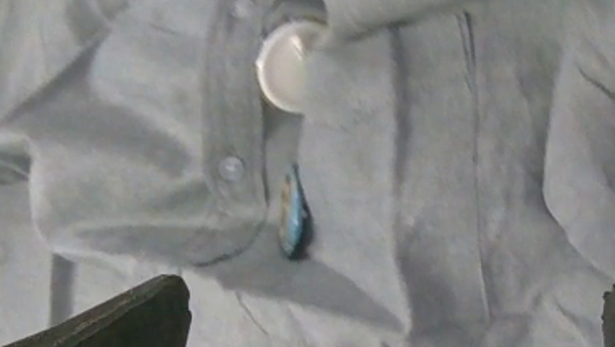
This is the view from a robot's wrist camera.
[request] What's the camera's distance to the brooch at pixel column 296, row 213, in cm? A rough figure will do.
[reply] approximately 32 centimetres
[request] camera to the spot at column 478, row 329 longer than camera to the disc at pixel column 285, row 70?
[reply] no
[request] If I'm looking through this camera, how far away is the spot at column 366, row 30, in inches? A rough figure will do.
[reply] approximately 11 inches
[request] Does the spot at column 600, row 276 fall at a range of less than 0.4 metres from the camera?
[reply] yes
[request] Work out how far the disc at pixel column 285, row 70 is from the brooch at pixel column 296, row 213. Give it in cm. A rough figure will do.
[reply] approximately 6 centimetres
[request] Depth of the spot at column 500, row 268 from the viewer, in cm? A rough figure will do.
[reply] approximately 26 centimetres
